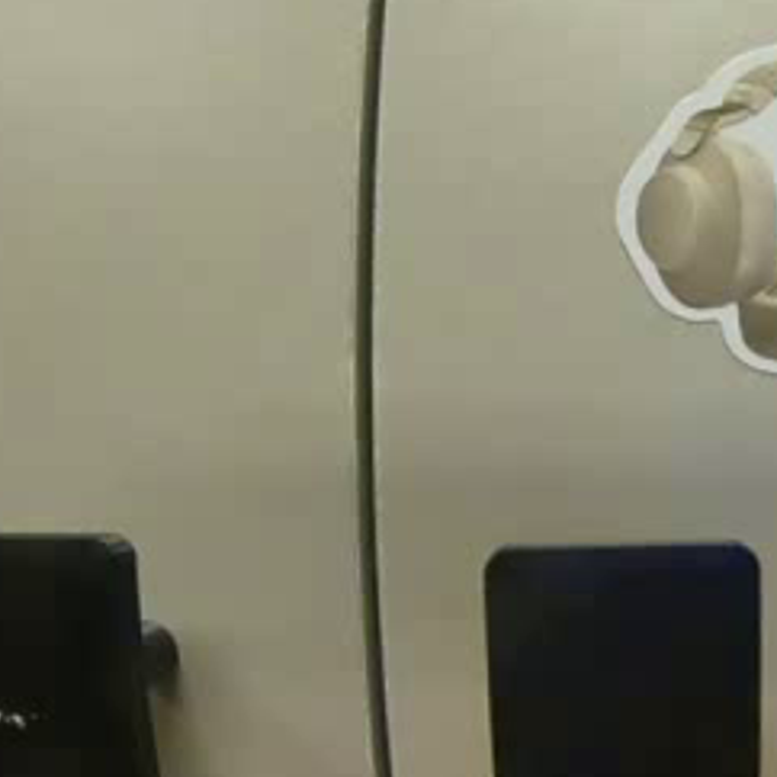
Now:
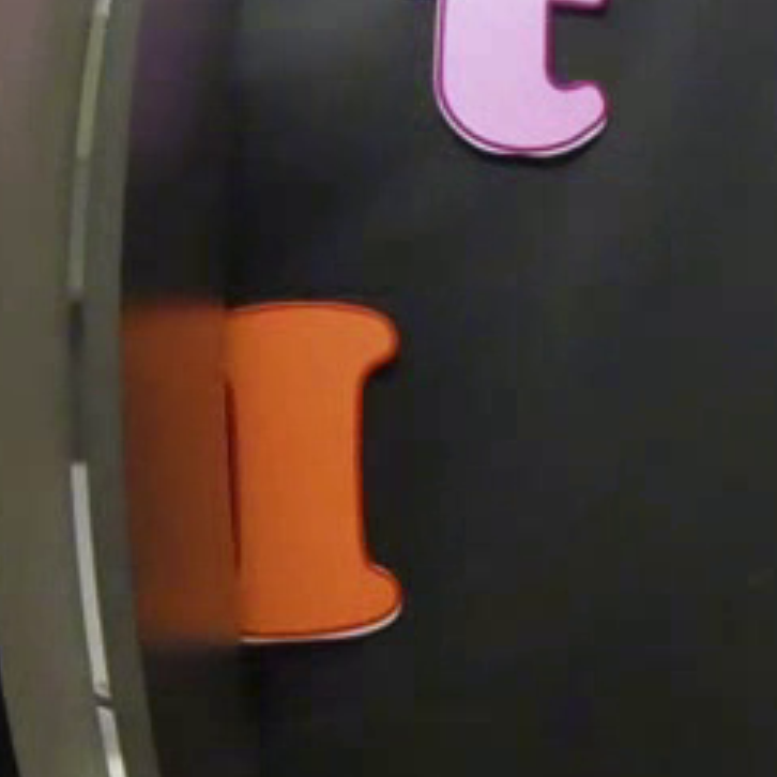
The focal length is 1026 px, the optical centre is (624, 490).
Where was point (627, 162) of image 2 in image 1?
out of view
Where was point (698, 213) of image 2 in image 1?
out of view
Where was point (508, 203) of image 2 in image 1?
out of view
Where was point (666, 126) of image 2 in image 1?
out of view
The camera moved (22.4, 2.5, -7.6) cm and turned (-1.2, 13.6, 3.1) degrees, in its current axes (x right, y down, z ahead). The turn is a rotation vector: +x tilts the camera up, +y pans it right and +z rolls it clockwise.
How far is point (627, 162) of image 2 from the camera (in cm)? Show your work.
Same point in image 1: out of view, so can't triangulate
Estimated depth: about 92.7 cm
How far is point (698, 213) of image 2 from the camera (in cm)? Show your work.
Same point in image 1: out of view, so can't triangulate
Estimated depth: about 96.6 cm
